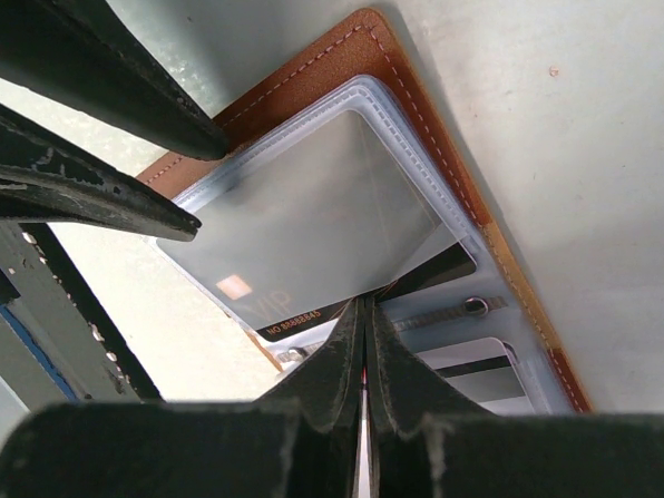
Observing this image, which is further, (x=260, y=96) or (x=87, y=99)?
(x=260, y=96)

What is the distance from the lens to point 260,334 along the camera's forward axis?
0.17 meters

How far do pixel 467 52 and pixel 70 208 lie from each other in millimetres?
98

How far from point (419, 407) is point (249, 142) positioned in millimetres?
89

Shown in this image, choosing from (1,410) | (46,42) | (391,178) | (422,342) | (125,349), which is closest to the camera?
(46,42)

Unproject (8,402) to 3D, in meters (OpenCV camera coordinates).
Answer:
(-0.215, 0.103, 0.334)

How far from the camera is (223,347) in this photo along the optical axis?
20.0cm

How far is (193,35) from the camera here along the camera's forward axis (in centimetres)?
13.1

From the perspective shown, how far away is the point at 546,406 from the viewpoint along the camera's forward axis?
0.12m

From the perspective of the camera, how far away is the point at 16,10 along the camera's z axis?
0.09 metres

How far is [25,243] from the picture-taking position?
0.725ft

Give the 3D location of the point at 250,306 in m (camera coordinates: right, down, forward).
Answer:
(-0.027, 0.019, 0.163)

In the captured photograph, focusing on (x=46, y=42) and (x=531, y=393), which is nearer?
(x=46, y=42)

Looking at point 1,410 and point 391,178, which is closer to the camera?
point 391,178

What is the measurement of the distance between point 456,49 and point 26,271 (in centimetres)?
22.0

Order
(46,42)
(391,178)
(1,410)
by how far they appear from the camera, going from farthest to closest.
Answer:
1. (1,410)
2. (391,178)
3. (46,42)

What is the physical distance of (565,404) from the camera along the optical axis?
0.13 metres

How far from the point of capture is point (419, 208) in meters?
0.12

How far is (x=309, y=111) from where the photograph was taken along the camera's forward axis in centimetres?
11.2

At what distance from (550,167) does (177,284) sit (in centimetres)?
14.3

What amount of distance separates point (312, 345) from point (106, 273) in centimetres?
10.0

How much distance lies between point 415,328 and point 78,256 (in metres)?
0.15

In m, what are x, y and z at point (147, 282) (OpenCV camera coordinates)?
(-0.074, 0.014, 0.200)
